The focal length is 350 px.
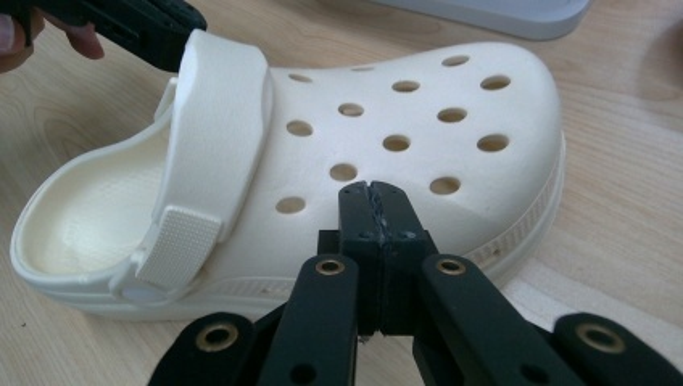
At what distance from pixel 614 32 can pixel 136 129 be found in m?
0.322

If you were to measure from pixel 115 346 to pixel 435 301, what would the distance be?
0.194 metres

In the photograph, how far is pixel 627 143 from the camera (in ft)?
0.553

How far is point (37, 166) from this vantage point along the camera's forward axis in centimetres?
27.4

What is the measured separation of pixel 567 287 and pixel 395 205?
0.104 meters

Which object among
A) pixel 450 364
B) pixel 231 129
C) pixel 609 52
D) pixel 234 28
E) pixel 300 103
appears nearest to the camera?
pixel 450 364

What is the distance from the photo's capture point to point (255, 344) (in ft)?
0.182

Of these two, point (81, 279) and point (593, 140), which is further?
point (593, 140)

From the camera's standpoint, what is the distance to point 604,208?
15.7 cm

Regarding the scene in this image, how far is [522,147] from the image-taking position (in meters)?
0.115

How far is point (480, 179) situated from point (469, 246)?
22 millimetres

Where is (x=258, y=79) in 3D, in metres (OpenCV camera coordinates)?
(-0.027, -0.038, 0.116)

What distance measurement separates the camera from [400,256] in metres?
0.076

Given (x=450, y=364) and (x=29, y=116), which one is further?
(x=29, y=116)

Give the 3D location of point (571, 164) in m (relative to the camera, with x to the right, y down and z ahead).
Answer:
(0.113, -0.014, 0.170)

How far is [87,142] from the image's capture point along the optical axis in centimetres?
27.2

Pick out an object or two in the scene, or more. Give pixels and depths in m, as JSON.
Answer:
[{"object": "clog", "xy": [387, 127], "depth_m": 0.135}]

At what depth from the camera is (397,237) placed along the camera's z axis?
0.253 feet
